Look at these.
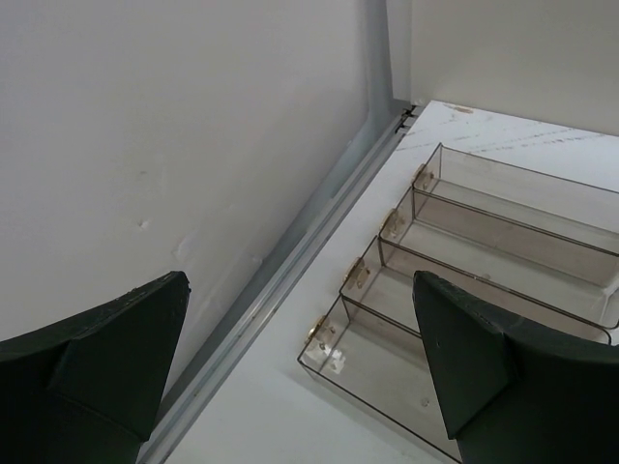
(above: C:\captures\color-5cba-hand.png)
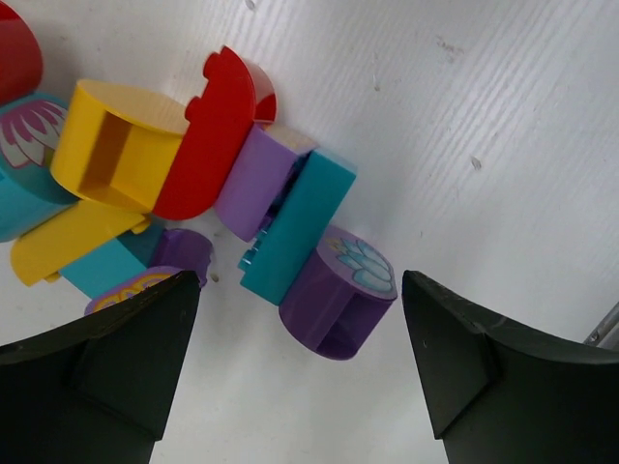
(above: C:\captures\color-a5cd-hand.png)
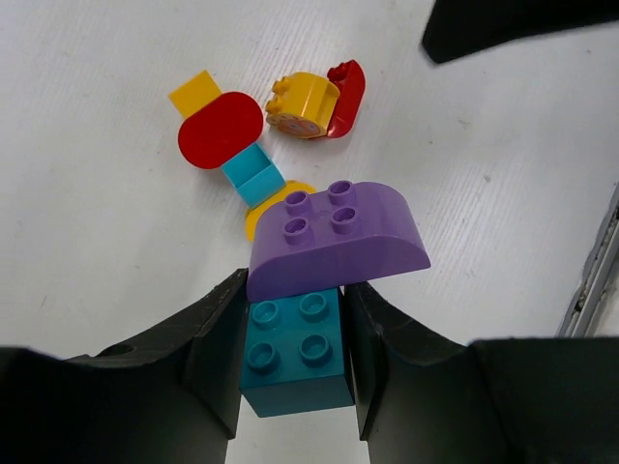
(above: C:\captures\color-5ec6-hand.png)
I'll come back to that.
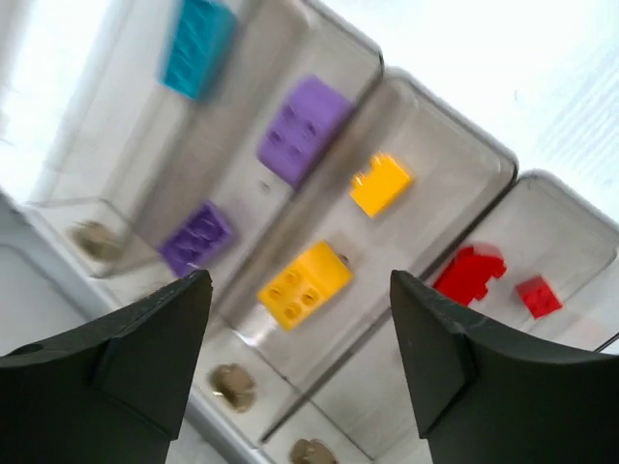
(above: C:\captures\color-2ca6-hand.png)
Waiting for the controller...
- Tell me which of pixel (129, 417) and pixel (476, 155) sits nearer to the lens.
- pixel (129, 417)
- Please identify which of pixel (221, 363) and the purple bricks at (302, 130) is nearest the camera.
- the purple bricks at (302, 130)
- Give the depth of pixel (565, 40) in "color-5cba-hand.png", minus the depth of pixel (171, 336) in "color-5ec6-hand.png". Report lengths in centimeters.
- 37.1 centimeters
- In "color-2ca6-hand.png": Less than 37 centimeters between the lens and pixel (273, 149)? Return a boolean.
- true
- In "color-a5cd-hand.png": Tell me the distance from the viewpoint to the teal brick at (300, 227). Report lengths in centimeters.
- 13.6 centimeters
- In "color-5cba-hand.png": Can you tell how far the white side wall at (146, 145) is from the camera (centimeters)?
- 34.2 centimeters
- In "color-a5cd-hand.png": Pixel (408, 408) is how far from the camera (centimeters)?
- 23.3 centimeters
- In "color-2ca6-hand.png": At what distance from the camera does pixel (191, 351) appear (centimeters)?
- 13.0 centimeters
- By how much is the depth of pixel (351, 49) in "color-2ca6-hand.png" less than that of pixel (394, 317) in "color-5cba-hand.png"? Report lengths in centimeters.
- 18.6 centimeters
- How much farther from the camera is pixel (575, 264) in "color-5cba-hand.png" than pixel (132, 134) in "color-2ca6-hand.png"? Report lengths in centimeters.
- 10.1 centimeters
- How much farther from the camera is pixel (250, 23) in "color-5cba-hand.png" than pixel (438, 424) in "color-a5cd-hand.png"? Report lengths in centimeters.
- 28.8 centimeters
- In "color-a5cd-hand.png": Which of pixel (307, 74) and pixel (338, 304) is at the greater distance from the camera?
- pixel (307, 74)
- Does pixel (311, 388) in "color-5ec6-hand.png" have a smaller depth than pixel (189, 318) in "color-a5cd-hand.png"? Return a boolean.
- true
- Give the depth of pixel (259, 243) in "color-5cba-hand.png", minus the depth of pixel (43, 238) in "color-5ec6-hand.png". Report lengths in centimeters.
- 24.8 centimeters
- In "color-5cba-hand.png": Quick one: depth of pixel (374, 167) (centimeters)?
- 57.7 centimeters
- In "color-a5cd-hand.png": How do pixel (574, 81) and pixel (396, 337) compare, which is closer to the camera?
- pixel (574, 81)
